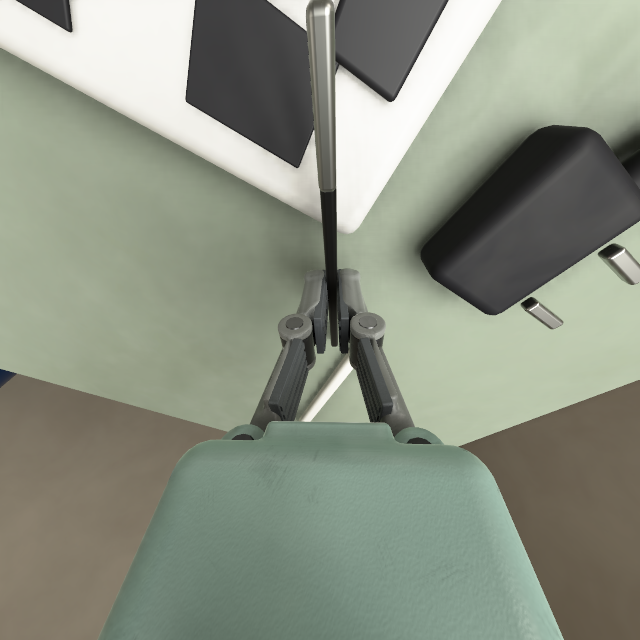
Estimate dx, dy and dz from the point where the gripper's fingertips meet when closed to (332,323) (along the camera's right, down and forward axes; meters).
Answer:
(0.002, 0.013, 0.032)

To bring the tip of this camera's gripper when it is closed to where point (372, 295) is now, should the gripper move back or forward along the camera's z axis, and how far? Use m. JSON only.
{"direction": "forward", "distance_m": 0.047}

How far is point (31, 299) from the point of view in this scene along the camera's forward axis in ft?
0.661

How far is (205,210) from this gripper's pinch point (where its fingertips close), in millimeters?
96

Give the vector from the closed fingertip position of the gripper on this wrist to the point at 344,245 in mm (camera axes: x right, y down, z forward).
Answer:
(9, -38, 22)

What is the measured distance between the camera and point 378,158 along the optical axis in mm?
96

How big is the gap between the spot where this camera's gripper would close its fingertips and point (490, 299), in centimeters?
9.2

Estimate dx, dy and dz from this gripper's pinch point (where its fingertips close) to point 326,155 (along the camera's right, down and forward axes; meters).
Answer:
(-0.005, -0.038, -0.065)

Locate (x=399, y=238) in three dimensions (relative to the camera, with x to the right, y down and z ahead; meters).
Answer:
(0.051, -0.052, 0.153)

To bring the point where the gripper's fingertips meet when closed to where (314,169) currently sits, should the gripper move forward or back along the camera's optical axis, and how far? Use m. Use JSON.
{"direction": "back", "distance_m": 0.036}

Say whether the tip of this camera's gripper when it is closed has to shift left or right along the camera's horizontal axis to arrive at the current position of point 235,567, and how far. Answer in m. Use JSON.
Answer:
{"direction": "left", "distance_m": 0.021}

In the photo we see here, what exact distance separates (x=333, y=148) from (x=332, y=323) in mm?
111

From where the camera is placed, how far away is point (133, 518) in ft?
4.236

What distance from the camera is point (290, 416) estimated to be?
8.9cm

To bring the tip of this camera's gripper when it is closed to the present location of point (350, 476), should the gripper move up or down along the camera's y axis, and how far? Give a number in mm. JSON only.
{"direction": "down", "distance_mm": 42}

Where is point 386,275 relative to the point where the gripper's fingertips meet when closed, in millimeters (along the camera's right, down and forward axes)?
(40, -21, 35)

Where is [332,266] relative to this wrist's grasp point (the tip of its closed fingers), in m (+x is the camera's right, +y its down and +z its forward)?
(-0.001, -0.015, -0.018)

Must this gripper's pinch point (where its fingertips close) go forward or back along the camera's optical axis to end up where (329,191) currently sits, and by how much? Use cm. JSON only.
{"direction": "back", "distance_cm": 5.5}
